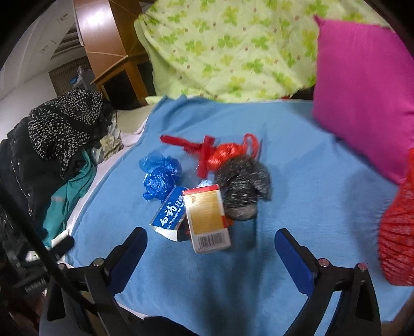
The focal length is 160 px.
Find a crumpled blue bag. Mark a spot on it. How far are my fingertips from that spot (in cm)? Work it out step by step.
Where the fingertips would meet: at (210, 226), depth ≈ 12.9 cm
Crumpled blue bag: at (159, 173), depth ≈ 30.6 cm
Forward = object depth - fingertip depth = 30.6 - 12.9 = 17.7 cm
Right of the fingertips ≈ -10.1 cm
Down from the fingertips ≈ -5.4 cm
Total distance = √(forward² + right² + down²) = √(17.7² + (-10.1)² + (-5.4)²) = 21.1 cm
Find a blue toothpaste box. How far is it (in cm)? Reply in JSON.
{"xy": [169, 212], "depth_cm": 25.1}
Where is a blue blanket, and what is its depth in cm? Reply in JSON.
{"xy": [297, 186], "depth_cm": 25.7}
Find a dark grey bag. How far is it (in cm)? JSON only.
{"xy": [242, 180], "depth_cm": 23.7}
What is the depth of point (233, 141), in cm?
41.3
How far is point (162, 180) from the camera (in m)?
0.299
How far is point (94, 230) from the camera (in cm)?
32.7
